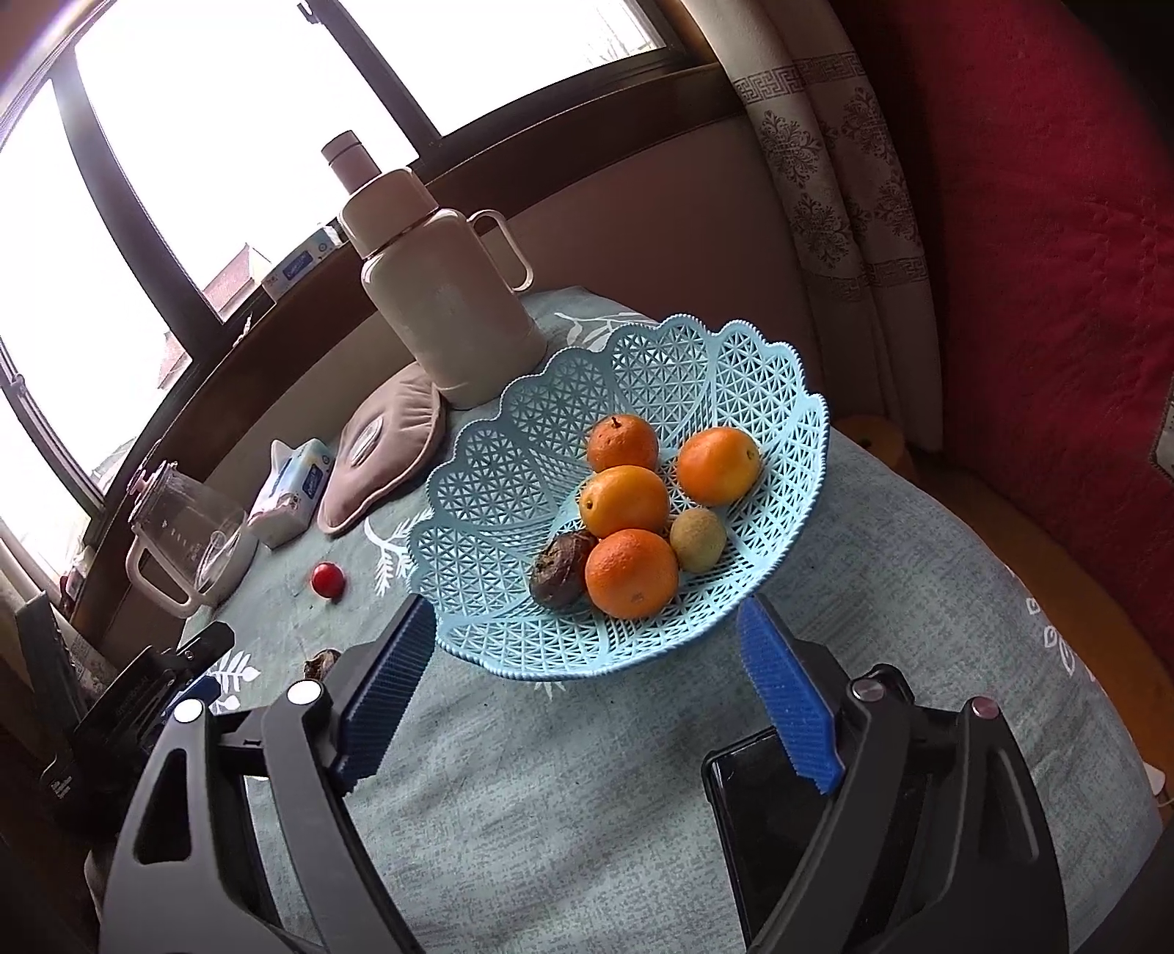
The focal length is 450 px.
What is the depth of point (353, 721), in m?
0.068
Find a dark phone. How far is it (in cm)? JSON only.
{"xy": [756, 814], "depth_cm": 11.1}
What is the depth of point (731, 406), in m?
0.237
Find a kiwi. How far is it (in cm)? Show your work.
Position in the image: (698, 539)
Edge pixels: (686, 509), (712, 570)
Size in pixels = sqrt((712 - 686)^2 + (570 - 509)^2) = 66 px
Actual size ≈ 2.9 cm
Distance = focal length * actual size / size in pixels = 450 * 2.9 / 66 = 19.8 cm
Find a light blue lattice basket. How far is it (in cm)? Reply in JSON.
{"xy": [660, 360], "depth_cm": 26.8}
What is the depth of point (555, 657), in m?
0.175
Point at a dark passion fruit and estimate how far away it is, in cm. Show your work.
Position in the image: (559, 569)
Edge pixels: (549, 609), (570, 530)
Size in pixels = sqrt((570 - 549)^2 + (609 - 530)^2) = 82 px
Actual size ≈ 3.8 cm
Distance = focal length * actual size / size in pixels = 450 * 3.8 / 82 = 20.9 cm
